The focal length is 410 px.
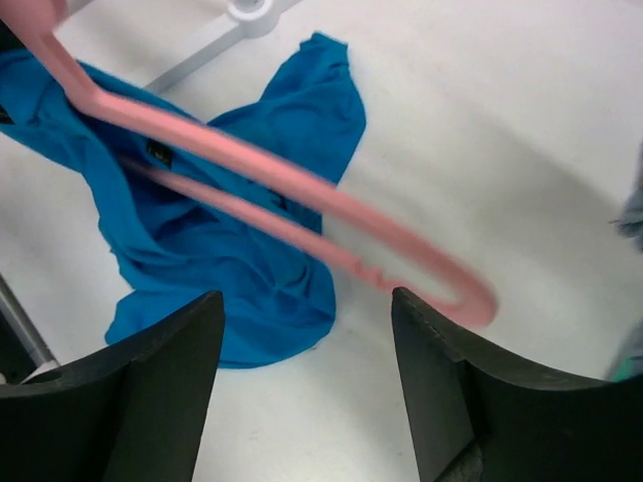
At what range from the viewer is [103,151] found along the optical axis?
0.767 feet

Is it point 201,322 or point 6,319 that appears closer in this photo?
point 201,322

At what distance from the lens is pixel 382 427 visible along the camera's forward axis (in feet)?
1.092

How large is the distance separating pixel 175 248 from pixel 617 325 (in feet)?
1.226

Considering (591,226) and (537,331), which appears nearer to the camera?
(537,331)

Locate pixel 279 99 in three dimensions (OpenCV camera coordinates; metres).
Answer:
(-0.042, -0.144, 0.420)

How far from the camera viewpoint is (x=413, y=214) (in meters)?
0.394

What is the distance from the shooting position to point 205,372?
0.123 meters

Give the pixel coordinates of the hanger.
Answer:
(257, 162)

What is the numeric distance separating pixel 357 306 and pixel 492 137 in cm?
21.9

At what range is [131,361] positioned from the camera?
82 mm

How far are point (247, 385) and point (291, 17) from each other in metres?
0.423

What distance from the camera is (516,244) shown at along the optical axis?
37.3 centimetres

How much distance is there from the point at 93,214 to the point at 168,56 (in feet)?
0.659

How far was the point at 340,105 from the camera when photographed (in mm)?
415

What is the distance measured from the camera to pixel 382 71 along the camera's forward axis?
455 millimetres

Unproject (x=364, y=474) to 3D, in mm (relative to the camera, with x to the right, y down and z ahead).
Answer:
(34, 185, 322)

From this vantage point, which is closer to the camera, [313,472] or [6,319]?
[313,472]
